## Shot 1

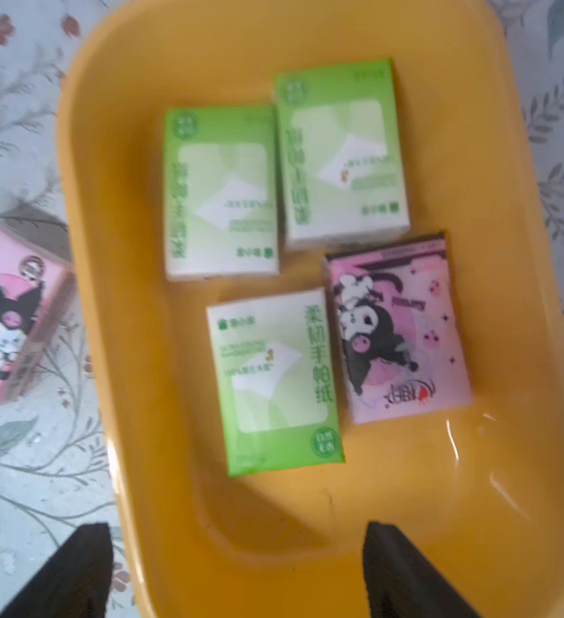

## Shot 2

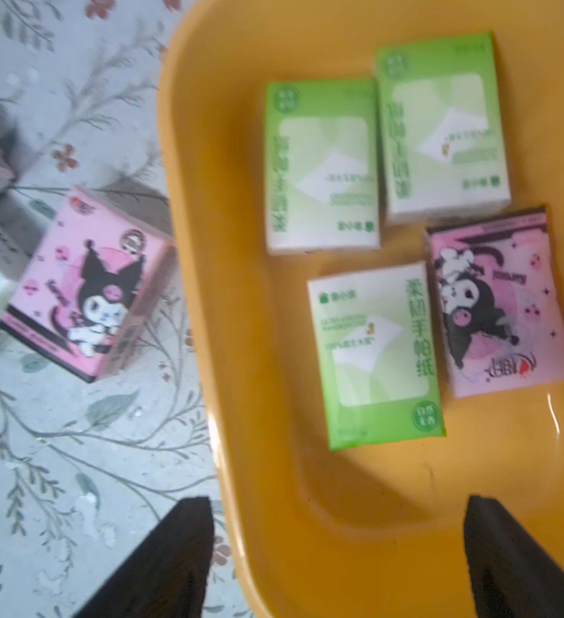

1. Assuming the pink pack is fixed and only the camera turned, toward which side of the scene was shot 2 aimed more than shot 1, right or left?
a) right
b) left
b
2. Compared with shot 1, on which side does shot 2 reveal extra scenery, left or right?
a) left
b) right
a
